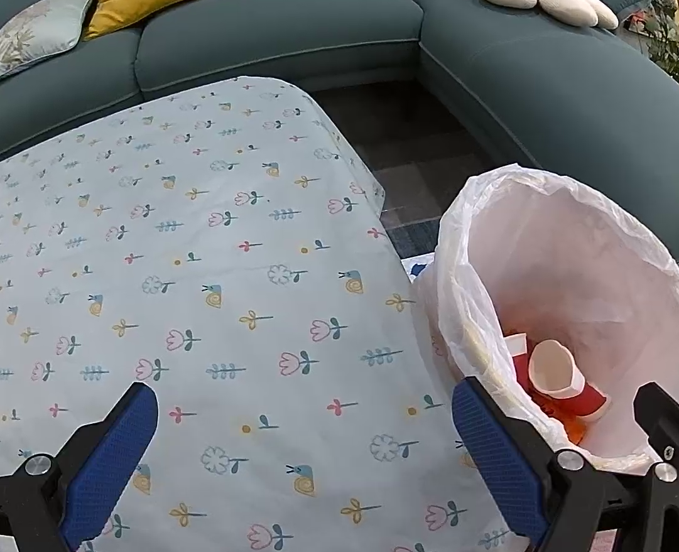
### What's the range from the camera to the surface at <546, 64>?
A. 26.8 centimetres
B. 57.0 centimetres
B.

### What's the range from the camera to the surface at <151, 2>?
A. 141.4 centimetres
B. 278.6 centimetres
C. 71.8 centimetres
C.

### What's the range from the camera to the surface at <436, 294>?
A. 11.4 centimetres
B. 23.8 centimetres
B.

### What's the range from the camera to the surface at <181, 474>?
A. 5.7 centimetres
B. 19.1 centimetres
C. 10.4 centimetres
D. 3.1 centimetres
B.

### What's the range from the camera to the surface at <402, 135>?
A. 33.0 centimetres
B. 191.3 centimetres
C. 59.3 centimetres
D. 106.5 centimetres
D.

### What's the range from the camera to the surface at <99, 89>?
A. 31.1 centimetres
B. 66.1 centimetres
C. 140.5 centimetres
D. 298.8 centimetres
B.

